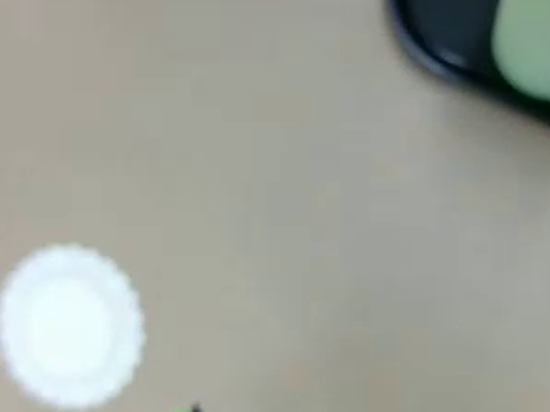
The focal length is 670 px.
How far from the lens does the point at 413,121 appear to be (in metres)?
0.379

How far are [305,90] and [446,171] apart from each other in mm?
95

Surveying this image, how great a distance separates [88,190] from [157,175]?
4.6cm

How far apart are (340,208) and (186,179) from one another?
0.093m

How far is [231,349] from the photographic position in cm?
38.7

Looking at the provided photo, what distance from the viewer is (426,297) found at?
0.370 metres

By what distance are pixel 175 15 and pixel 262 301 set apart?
18.3 centimetres

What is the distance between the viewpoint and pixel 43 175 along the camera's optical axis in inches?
16.34

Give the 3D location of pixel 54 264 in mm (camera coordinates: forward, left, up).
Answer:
(409, 139, -37)

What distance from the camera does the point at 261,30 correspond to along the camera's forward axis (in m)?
0.398

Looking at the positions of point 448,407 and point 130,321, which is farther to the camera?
point 130,321

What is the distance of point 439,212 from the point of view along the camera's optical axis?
1.222ft

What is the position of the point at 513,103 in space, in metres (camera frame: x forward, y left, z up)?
(0.361, -0.134, 0.058)

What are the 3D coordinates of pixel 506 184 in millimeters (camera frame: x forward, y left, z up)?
(367, -131, 12)

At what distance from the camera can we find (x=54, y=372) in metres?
0.404

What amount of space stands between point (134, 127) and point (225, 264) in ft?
0.332

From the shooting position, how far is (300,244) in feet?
1.262

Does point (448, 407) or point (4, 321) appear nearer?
point (448, 407)

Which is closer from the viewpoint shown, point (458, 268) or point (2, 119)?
point (458, 268)

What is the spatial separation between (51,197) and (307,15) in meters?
0.195

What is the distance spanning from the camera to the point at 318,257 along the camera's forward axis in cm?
38.2
